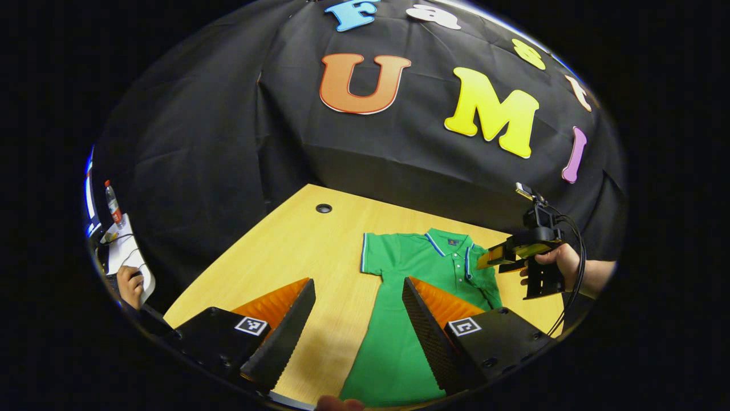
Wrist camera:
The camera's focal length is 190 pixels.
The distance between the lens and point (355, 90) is 486 millimeters.
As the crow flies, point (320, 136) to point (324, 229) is 368 millimeters.
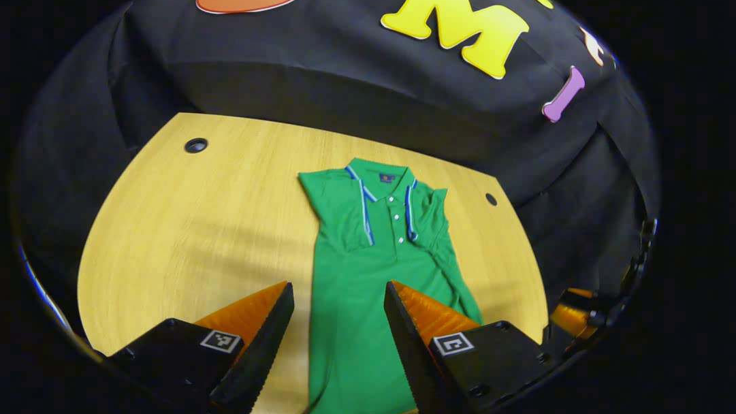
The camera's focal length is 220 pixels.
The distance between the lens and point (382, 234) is 379 millimeters.
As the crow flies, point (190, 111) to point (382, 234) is 600 millimeters.
